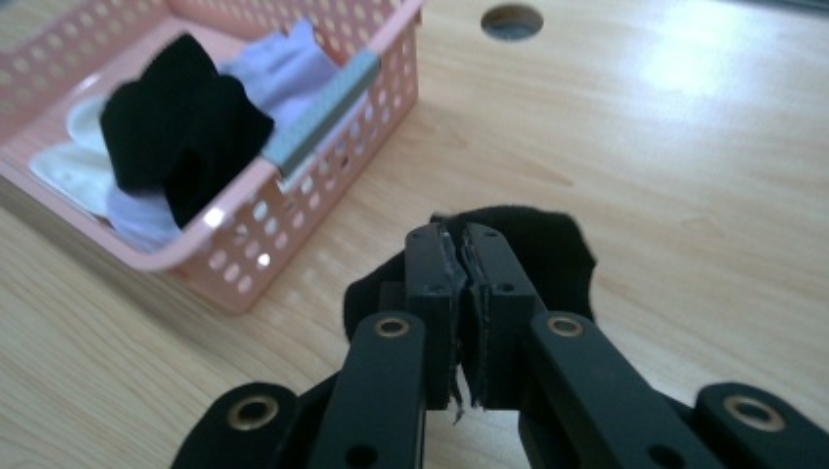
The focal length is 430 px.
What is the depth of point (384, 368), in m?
0.06
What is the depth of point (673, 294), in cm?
22.0
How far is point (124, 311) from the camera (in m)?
0.25
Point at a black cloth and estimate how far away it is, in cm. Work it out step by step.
Pixel: (184, 129)
Edge pixels: (121, 188), (232, 77)
Size in pixels = √((232 − 121)² + (188 − 77)²) = 157 px
True size ≈ 9.7 cm
Distance from the camera = focal length × true size / size in pixels = 430 × 9.7 / 157 = 26.6 cm
